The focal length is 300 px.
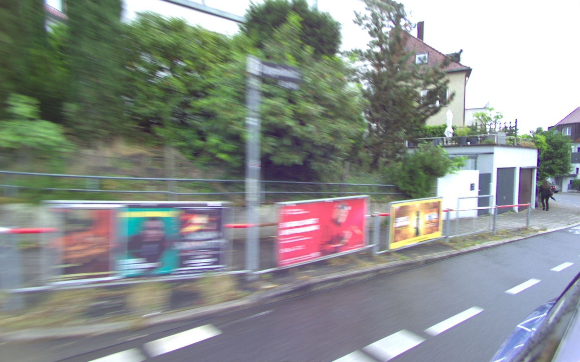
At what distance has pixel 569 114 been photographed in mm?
50364

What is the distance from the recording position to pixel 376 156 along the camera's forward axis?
9842 mm

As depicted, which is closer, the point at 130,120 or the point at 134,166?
the point at 134,166

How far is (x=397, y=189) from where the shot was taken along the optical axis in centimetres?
928

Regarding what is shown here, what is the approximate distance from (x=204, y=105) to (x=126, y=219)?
3.30m

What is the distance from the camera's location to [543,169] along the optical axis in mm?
19038

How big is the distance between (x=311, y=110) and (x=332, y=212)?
187 cm

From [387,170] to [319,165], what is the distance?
12.2 feet

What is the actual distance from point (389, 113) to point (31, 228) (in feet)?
28.7

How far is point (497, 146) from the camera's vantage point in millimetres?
12700

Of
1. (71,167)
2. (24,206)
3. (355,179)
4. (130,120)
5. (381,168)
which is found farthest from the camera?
(381,168)

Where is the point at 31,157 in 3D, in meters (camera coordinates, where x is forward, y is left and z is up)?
(5.11, 4.34, 0.32)

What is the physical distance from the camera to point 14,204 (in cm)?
496

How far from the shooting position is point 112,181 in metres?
5.27

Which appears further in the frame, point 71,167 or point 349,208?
point 71,167

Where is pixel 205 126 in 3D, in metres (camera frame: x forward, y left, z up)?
(7.02, 1.89, 1.15)

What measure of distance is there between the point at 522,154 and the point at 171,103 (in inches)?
625

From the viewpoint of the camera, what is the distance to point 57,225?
10.4 feet

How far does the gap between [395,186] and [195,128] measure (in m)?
6.10

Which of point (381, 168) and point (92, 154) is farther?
point (381, 168)

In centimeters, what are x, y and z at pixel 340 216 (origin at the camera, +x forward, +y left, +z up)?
(487, -89, -60)

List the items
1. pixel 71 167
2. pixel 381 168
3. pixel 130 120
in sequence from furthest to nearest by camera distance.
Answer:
pixel 381 168 → pixel 130 120 → pixel 71 167

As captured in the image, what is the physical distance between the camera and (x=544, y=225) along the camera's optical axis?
1063 cm
